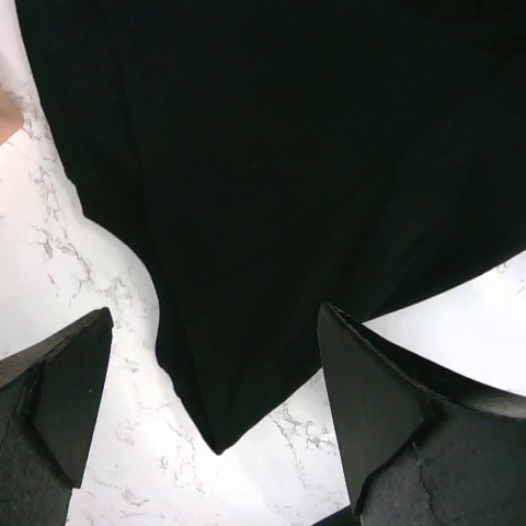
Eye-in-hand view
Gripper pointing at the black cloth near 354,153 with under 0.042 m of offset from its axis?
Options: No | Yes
No
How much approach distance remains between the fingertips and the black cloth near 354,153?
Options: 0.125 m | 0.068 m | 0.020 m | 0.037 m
0.125 m
